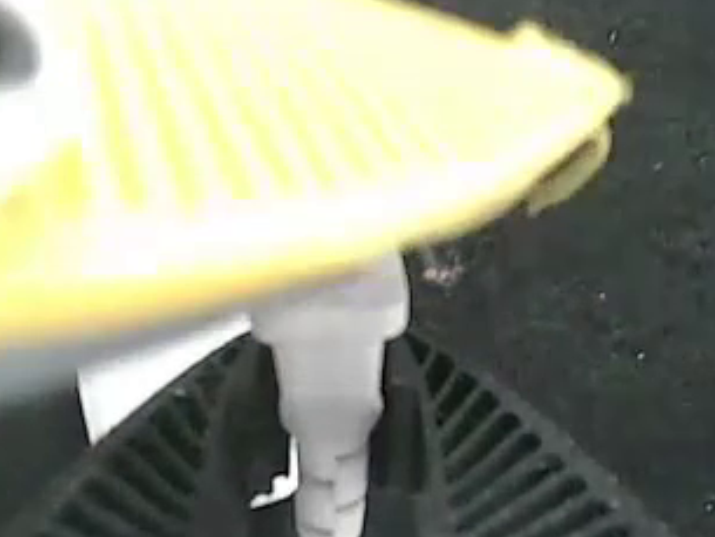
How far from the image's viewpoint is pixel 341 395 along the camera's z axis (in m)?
0.121

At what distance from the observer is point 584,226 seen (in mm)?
195

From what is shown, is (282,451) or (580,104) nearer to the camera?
(580,104)

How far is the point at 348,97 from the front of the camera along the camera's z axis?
6.3cm

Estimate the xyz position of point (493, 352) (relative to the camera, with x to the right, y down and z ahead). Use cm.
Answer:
(2.4, 1.5, 18.9)

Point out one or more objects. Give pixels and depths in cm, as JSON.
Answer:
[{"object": "white plug", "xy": [329, 474], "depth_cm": 12.6}]

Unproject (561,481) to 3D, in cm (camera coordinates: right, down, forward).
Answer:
(1.9, 2.0, 10.2)

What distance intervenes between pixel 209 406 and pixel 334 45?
0.059 metres

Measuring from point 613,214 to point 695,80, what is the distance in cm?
3.3

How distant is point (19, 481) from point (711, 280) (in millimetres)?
126

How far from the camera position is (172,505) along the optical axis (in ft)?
0.328

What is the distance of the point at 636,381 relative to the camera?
192 mm

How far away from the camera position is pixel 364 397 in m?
0.121

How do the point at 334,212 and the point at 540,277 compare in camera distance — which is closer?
the point at 334,212

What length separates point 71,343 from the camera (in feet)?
0.156

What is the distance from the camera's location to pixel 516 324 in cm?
19.0

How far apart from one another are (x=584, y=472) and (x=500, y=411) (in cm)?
1.2

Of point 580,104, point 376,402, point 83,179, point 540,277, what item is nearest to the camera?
point 83,179
